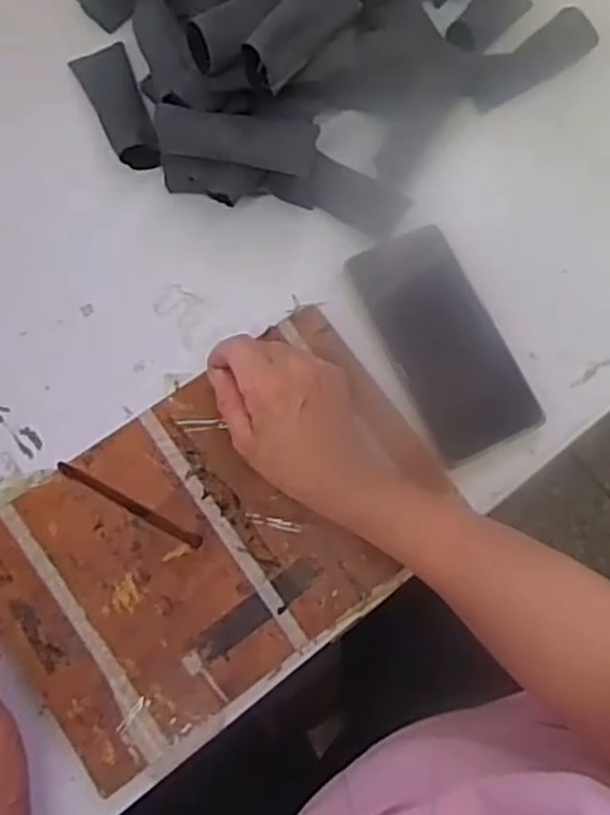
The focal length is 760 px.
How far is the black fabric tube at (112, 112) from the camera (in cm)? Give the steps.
Edge pixels: (96, 51), (144, 170)
Actual span ≈ 9.4 cm
Apparent span = √((144 − 96)² + (170 − 51)²) = 128 px
Distance from the camera = focal length × actual span / apparent span = 760 × 9.4 / 128 = 55.8 cm
